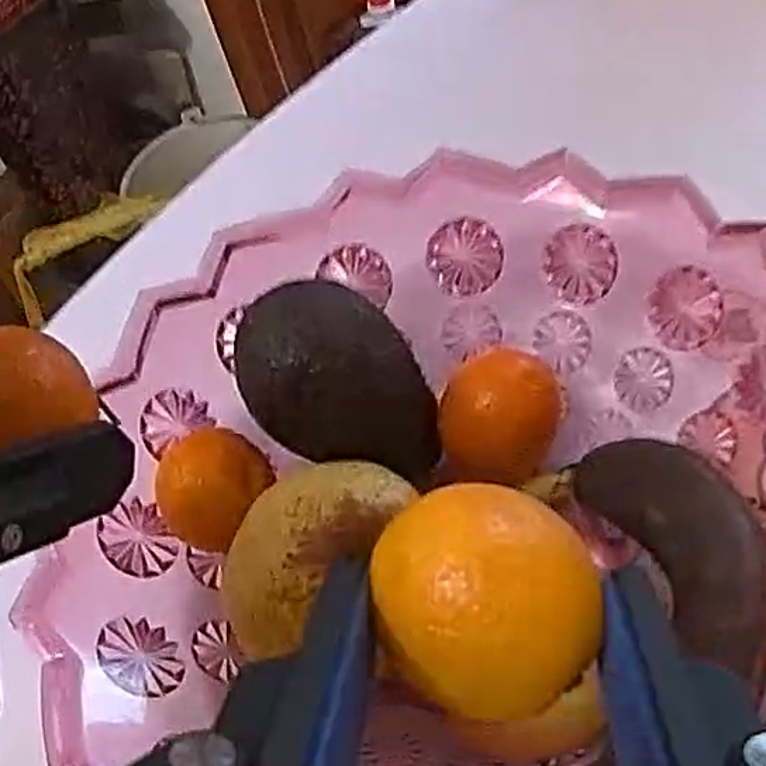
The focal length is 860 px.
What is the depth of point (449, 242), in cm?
32.7
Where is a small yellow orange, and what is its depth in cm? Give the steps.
Position in the image: (485, 589)
Opposite edges: (459, 485), (518, 720)
Span in pixels = √((518 − 459)² + (720 − 485)²) = 242 px
Real span ≈ 3.4 cm
Depth = focal length × real span / span in pixels = 860 × 3.4 / 242 = 12.1 cm
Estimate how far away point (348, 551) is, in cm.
23.8
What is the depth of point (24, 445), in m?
0.143
